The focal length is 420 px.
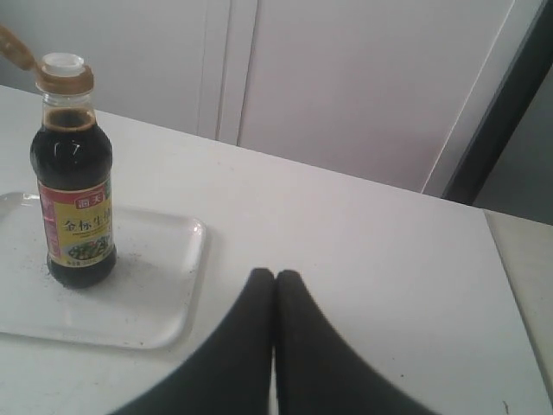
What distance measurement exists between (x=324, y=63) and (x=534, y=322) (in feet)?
2.399

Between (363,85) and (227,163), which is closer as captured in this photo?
(227,163)

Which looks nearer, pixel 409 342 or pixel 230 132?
pixel 409 342

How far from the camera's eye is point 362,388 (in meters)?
0.066

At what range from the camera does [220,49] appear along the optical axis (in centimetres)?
112.8

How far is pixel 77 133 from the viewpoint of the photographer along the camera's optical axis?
1.178 feet

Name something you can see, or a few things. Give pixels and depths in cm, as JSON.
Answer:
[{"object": "tray", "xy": [155, 293], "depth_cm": 46.2}, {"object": "bottle", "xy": [74, 200], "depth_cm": 38.1}]

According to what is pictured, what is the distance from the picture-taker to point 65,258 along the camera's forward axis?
420 mm

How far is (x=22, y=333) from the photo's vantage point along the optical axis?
1.311 feet

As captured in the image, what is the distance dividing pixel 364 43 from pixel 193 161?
1.809ft

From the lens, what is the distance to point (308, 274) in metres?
0.523

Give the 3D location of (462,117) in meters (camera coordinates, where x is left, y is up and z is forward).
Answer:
(-0.461, 0.176, 1.055)

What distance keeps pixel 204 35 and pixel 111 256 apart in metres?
0.813

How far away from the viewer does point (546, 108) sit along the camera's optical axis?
0.939m

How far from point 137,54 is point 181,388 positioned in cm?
124.7

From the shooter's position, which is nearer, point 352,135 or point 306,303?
point 306,303

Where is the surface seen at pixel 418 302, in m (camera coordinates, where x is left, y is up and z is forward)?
(-0.173, -0.137, 0.517)

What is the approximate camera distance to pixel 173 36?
1136mm
